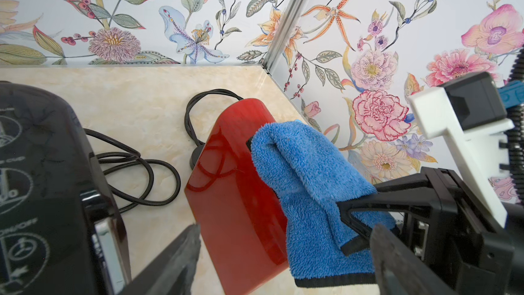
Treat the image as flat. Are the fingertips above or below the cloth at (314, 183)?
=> below
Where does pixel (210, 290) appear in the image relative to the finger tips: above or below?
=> below
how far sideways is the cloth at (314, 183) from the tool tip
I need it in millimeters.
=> 22 mm to the right
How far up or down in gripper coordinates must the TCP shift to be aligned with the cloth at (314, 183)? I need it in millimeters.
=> 29 mm down
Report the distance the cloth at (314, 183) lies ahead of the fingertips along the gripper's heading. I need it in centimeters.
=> 6.4 cm
